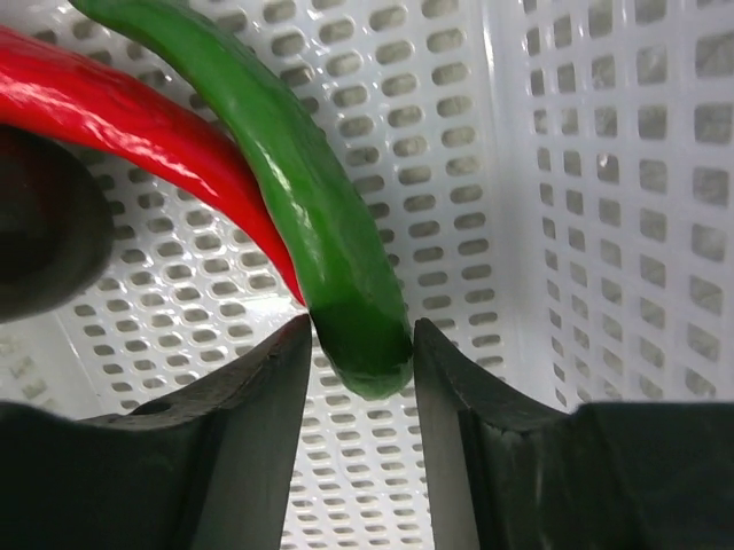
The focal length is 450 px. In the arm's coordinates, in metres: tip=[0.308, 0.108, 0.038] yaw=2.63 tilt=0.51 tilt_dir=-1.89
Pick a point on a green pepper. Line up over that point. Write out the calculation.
Green pepper: pixel (325, 224)
Going straight down, the gripper lands at: (359, 328)
Offset right in the image ≈ -0.007 m
Offset up in the image ≈ 0.037 m
Image right, in the arm's axes = (cos(yaw), sin(yaw)) = (cos(2.63), sin(2.63)) = (-0.872, 0.490)
Image up, in the arm's axes = (-sin(yaw), cos(yaw)) = (-0.490, -0.872)
Move = offset right * image right + offset up * image up = -0.007 * (-0.872, 0.490) + 0.037 * (-0.490, -0.872) = (-0.012, -0.036) m
New position = tip + move = (0.308, 0.108) + (-0.012, -0.036) = (0.296, 0.072) m
Distance to move = sqrt((-0.012)^2 + (-0.036)^2) = 0.038 m
Lined up before moving (within 0.02 m)? 0.038 >= 0.02, so no
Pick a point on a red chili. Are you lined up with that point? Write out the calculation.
Red chili: pixel (60, 94)
Going straight down, the gripper lands at: (359, 328)
Offset right in the image ≈ -0.081 m
Offset up in the image ≈ 0.073 m
Image right, in the arm's axes = (cos(yaw), sin(yaw)) = (cos(2.63), sin(2.63)) = (-0.872, 0.490)
Image up, in the arm's axes = (-sin(yaw), cos(yaw)) = (-0.490, -0.872)
Move = offset right * image right + offset up * image up = -0.081 * (-0.872, 0.490) + 0.073 * (-0.490, -0.872) = (0.035, -0.103) m
New position = tip + move = (0.308, 0.108) + (0.035, -0.103) = (0.343, 0.005) m
Distance to move = sqrt(0.035^2 + (-0.103)^2) = 0.109 m
Lined up (within 0.02 m)? 0.109 >= 0.02, so no
